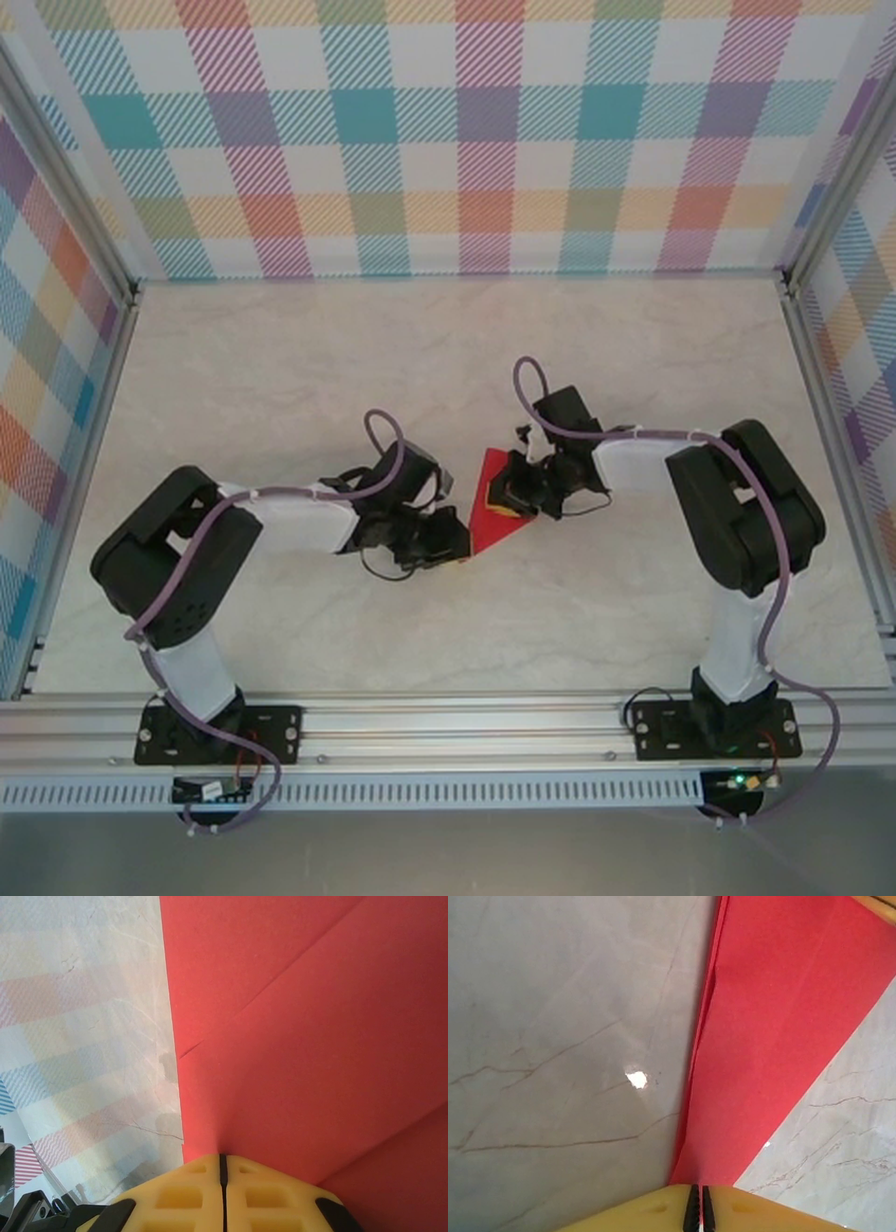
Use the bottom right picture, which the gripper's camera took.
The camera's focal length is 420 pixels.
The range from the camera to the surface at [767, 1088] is 9.9 cm.
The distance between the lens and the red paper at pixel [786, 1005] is 9.3 cm.
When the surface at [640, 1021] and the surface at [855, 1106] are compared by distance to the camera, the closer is the surface at [640, 1021].
